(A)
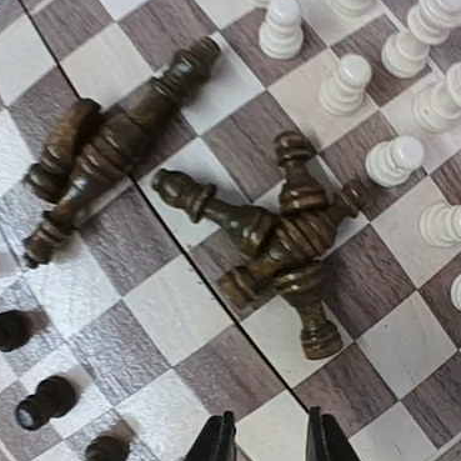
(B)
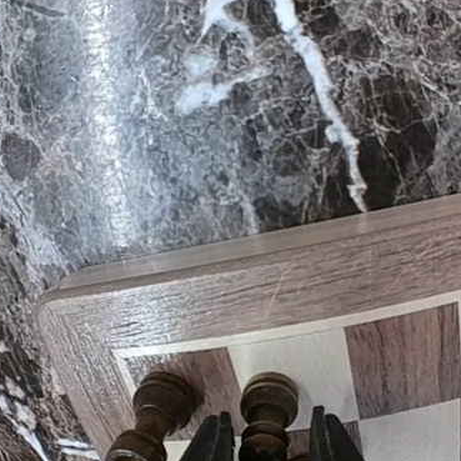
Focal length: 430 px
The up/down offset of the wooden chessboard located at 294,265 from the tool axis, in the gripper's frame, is 3 centimetres up.
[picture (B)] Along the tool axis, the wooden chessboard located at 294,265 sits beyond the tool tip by 2 centimetres.
